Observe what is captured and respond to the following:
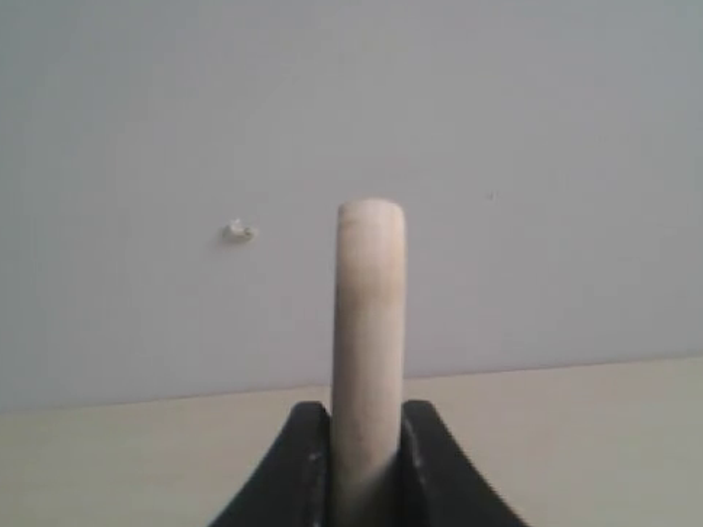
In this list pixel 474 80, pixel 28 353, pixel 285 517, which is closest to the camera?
pixel 285 517

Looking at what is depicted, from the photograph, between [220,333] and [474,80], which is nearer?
[474,80]

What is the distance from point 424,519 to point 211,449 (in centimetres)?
43.1

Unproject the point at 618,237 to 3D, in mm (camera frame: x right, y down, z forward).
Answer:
(168, -17, 451)

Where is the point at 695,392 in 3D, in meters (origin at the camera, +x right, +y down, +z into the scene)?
(0.208, 0.078, 0.435)

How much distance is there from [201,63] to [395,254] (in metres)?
0.407

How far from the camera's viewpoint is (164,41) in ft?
1.546

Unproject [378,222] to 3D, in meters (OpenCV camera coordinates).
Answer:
(0.004, -0.006, 0.098)

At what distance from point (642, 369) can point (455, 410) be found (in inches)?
4.93

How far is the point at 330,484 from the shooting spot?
99mm

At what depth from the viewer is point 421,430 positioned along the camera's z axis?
0.104m

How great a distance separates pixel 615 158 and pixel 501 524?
39.2 centimetres

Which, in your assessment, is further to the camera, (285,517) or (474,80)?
(474,80)

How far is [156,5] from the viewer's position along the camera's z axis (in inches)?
18.26

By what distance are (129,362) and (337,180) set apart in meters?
0.234

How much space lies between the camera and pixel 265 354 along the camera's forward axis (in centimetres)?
54.2

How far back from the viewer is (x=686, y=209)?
0.437 m

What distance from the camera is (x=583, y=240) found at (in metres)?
0.456

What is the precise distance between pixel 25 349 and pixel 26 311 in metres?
0.035

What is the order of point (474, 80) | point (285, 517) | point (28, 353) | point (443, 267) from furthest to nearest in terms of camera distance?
1. point (28, 353)
2. point (443, 267)
3. point (474, 80)
4. point (285, 517)

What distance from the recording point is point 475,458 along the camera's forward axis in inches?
16.55

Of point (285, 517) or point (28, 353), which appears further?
point (28, 353)

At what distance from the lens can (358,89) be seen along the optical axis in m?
0.453
